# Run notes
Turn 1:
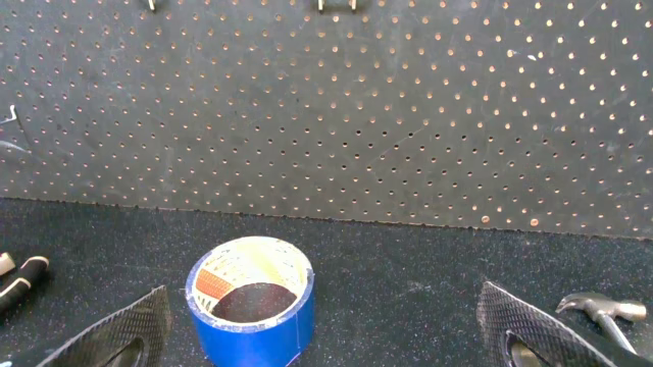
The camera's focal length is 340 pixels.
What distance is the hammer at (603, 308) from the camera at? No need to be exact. 0.27 m
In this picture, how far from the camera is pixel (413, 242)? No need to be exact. 0.35 m
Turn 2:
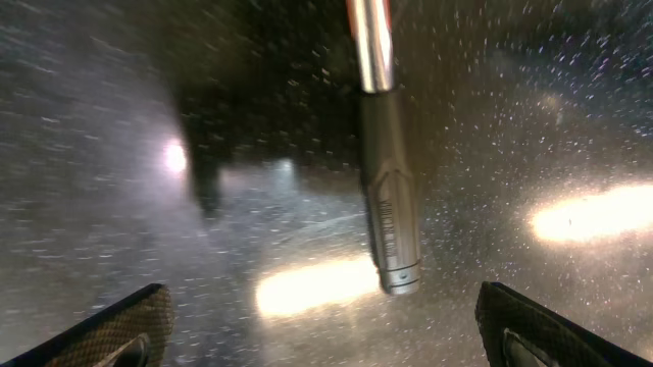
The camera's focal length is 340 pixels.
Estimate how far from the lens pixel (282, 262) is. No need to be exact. 0.14 m
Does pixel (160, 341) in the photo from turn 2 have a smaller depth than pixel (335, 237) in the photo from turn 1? Yep
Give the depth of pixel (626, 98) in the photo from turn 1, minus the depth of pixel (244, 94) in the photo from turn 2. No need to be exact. 0.19 m
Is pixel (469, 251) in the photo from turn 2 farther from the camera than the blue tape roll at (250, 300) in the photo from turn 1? Nope
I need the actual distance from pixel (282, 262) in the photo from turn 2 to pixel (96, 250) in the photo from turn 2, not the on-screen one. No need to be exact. 0.07 m
